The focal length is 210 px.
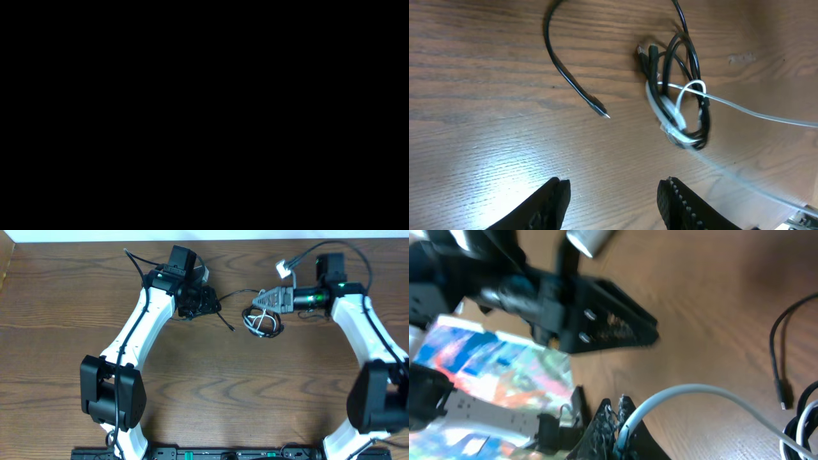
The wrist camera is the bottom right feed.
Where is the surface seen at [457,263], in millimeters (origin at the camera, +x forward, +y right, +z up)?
(186, -140, 73)

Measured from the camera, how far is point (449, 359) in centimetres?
94.4

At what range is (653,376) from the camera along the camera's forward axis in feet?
1.37

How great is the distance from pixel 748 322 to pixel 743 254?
0.12 metres

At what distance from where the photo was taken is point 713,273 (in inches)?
14.04

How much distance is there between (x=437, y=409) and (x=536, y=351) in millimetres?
693

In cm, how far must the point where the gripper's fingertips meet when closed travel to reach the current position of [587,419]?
54.6

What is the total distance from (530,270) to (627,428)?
18.6cm

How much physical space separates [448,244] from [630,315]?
6.65 inches

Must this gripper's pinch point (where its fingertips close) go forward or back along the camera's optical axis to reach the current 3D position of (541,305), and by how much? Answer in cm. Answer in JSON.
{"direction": "forward", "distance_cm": 8.4}

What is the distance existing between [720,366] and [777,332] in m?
0.08

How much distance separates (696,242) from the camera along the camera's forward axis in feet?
1.37

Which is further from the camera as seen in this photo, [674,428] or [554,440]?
[554,440]

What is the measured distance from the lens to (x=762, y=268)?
0.28 m

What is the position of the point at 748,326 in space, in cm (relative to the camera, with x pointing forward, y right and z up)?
(27.6, 18.4, 2.4)

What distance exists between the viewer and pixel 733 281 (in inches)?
12.49

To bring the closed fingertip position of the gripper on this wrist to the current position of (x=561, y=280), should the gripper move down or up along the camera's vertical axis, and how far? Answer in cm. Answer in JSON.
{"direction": "up", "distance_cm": 8.7}

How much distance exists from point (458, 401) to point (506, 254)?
34.4 centimetres

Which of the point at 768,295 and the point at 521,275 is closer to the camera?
the point at 521,275

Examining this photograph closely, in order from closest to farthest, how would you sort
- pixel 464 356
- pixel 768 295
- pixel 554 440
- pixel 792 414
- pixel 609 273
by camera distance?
pixel 792 414, pixel 768 295, pixel 554 440, pixel 609 273, pixel 464 356

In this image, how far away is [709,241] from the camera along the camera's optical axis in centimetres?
38.8

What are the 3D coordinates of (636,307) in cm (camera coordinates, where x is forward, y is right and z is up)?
(22.5, 2.8, 4.0)

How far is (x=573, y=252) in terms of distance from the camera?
7.09 inches

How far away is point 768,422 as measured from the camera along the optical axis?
219mm

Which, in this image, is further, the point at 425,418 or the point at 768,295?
the point at 425,418

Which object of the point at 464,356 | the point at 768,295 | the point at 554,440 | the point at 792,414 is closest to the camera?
the point at 792,414

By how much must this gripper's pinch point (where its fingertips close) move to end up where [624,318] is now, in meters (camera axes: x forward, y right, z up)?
(0.079, 0.011, 0.056)
